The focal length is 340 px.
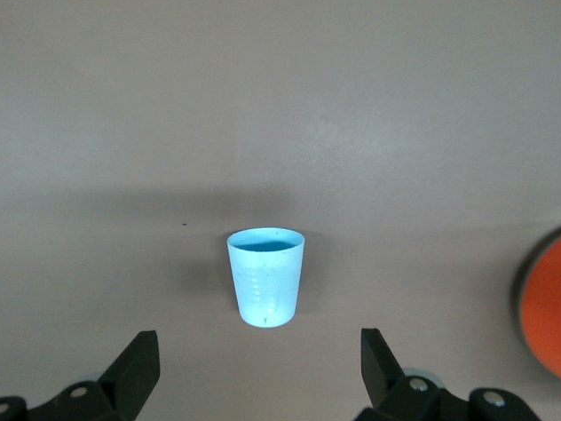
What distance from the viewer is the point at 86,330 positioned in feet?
1.235

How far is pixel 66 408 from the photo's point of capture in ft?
0.318

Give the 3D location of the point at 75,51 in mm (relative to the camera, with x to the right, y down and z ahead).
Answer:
(-205, -159, 343)

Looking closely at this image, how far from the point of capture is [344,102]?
339mm

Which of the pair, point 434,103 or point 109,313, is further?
point 109,313

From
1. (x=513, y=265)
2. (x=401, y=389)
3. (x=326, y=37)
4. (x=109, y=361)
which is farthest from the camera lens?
(x=109, y=361)

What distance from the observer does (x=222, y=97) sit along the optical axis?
1.123ft

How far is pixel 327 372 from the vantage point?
0.374 meters

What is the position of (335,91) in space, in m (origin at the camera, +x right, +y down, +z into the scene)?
(0.054, -0.117, 0.338)

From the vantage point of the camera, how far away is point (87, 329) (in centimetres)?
37.6

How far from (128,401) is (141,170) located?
27.5cm

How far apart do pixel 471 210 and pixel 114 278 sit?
383 millimetres

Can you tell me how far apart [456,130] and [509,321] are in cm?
21.2

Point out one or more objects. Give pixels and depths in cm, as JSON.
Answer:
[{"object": "cup", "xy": [266, 277], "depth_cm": 30.0}]

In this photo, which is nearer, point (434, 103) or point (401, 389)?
point (401, 389)

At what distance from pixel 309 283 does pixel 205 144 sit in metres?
0.181

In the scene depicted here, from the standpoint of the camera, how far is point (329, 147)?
1.133 feet

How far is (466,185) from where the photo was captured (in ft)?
1.136
